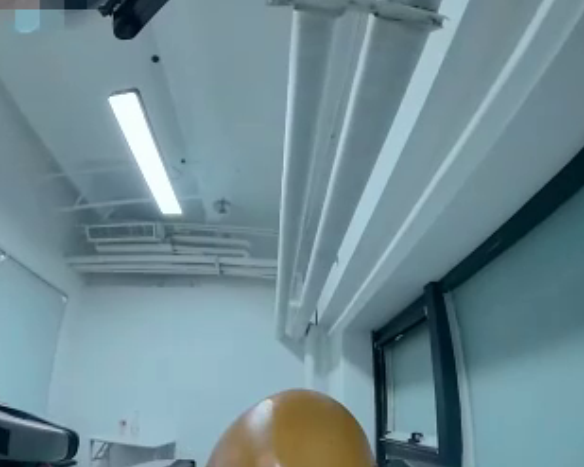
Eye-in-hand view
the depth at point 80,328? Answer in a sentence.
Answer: Seen from the camera, point 80,328 lies at a depth of 310 cm.
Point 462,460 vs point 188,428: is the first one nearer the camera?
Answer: Yes
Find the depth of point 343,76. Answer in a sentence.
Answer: The distance between the lens and point 343,76 is 208 cm.
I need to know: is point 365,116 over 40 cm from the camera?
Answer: Yes
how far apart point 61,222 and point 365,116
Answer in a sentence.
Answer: The vector from point 61,222 to point 365,116 has a length of 387 cm.
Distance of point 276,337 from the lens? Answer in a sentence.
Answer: From where the picture was taken, point 276,337 is about 326 cm away.
